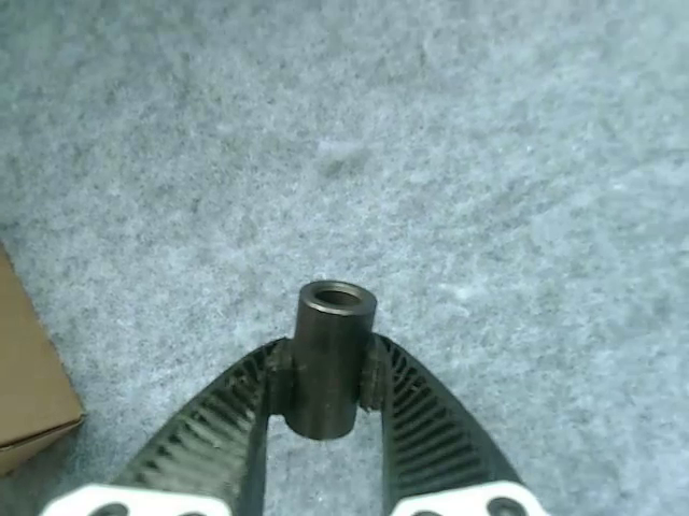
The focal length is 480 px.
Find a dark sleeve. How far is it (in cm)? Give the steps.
Location: (331, 321)
Edges: (292, 354), (364, 366)
Span in the image = √((364 - 292)² + (366 - 354)²) = 73 px
True span ≈ 1.7 cm
Depth = focal length × true span / span in the image = 480 × 1.7 / 73 = 11.2 cm
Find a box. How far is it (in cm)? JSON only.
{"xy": [27, 387], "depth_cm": 15.7}
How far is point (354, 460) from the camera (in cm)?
15.0
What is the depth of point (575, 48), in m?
0.145
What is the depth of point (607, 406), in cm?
13.7
